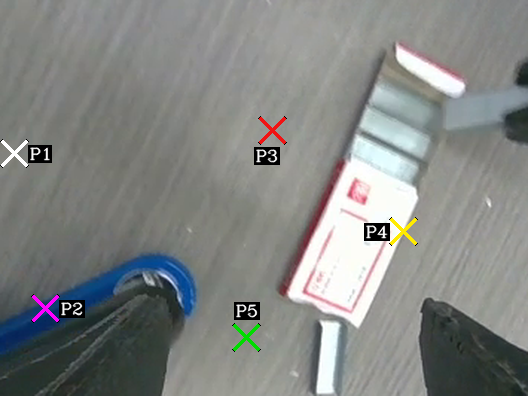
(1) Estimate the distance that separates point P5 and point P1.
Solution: 128mm
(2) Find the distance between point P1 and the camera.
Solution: 252mm
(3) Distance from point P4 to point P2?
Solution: 165mm
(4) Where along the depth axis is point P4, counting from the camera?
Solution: 277mm
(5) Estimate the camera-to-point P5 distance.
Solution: 271mm
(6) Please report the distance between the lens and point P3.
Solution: 266mm
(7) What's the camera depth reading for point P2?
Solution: 250mm
